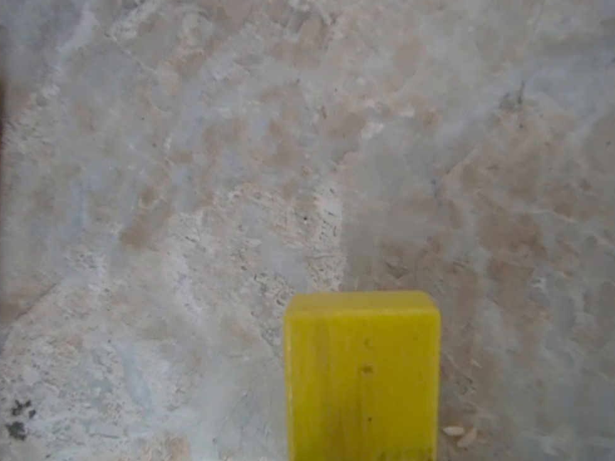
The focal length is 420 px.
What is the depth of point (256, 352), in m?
0.115
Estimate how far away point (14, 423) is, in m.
0.123
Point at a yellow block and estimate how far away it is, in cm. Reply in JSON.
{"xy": [362, 342], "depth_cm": 7.9}
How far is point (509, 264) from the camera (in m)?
0.110
